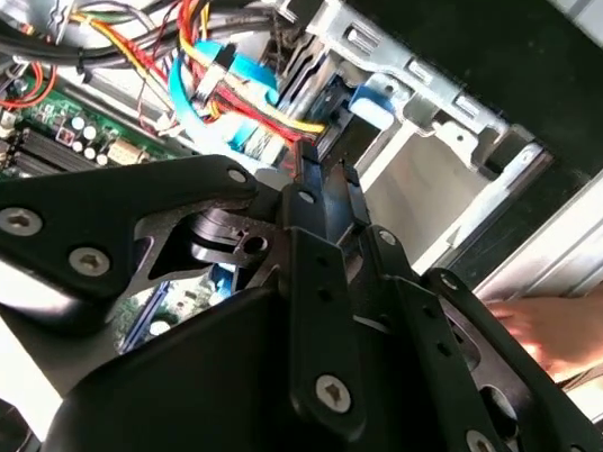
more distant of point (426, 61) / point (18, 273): point (426, 61)
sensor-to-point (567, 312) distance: 433 millimeters
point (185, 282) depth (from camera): 391 millimeters
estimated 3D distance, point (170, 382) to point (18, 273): 27 millimeters
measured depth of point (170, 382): 64 millimeters
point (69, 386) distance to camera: 62 millimeters
